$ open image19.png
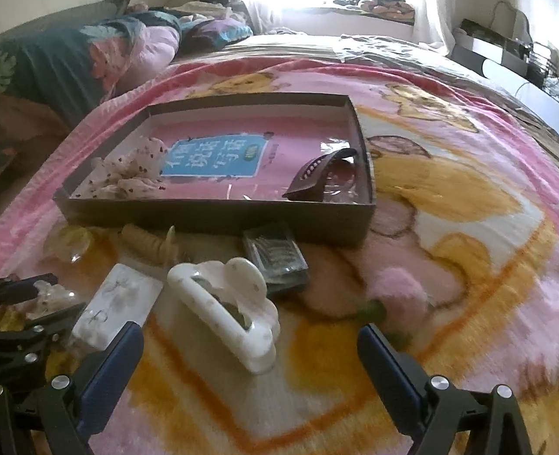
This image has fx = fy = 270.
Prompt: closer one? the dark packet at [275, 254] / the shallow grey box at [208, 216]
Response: the dark packet

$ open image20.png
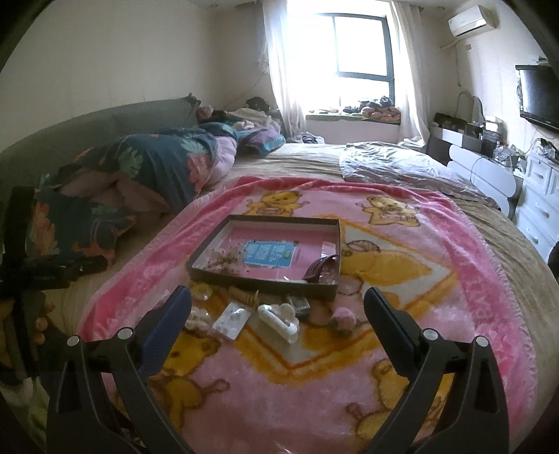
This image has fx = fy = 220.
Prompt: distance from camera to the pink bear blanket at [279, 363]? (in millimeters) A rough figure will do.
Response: about 250 mm

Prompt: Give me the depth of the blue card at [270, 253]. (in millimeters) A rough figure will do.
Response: about 472 mm

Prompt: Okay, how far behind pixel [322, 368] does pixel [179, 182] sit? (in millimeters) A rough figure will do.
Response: about 392 mm

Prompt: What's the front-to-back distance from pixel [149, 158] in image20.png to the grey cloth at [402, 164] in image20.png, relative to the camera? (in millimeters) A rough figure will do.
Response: about 533 mm

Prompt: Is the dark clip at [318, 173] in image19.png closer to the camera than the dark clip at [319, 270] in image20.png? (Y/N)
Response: Y

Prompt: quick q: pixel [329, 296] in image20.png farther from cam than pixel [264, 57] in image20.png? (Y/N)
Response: N

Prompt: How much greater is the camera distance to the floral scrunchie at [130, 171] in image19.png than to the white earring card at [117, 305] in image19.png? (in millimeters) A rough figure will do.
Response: about 102 mm

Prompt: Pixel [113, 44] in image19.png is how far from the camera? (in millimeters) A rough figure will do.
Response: about 408 mm

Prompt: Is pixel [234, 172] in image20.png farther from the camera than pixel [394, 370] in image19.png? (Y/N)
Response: Y

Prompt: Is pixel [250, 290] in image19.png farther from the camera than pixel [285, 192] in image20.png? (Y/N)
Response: N

